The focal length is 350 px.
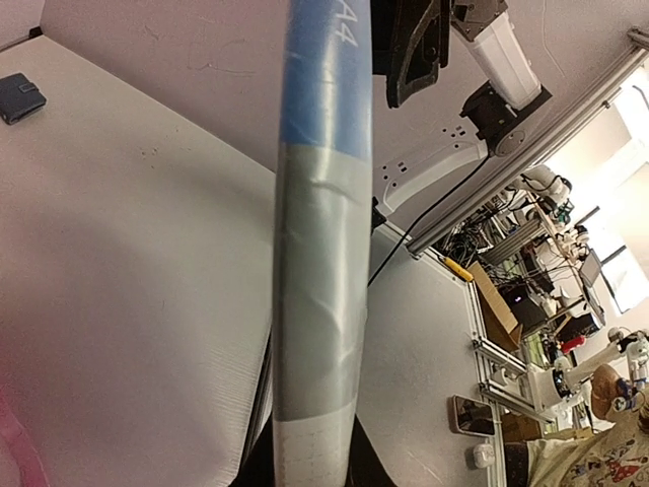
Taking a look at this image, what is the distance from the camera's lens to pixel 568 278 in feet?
11.054

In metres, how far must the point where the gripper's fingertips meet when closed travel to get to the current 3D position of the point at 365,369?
0.457

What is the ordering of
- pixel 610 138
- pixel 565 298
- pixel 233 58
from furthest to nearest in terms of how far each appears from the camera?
pixel 565 298
pixel 610 138
pixel 233 58

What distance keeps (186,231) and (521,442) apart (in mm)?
1291

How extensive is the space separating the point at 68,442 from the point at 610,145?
437.3cm

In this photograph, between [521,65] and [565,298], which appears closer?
[521,65]

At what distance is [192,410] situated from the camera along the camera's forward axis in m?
0.337

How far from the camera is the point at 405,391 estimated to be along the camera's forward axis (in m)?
0.538

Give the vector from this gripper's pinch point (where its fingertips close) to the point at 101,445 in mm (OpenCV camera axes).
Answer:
(-212, 155, 160)

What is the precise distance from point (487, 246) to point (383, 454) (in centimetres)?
315.5

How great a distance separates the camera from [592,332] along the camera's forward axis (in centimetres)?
342.3

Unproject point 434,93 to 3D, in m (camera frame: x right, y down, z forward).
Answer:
(0.224, -0.271, 0.590)

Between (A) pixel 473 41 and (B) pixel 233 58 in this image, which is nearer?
(A) pixel 473 41

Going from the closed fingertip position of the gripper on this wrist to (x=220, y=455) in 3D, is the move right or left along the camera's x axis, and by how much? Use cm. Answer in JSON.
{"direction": "left", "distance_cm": 10.6}

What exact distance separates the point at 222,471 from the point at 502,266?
11.495 feet

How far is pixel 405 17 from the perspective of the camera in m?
0.150

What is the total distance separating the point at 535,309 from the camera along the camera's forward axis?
2379 millimetres

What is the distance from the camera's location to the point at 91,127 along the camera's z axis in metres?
0.467

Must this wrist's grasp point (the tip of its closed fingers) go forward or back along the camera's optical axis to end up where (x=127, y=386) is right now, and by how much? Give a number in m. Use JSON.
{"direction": "forward", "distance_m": 0.215}

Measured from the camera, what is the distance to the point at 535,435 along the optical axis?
144.5 centimetres

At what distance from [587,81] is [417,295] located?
23.46 inches

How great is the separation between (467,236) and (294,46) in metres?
3.232

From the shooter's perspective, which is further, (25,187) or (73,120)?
(73,120)

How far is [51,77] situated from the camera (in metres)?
0.461

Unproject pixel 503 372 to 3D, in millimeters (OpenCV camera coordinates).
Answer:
(470, 339, 733)

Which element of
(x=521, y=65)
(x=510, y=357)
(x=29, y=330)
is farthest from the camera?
(x=510, y=357)

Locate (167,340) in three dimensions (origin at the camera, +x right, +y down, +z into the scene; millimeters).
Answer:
(-174, 122, 370)
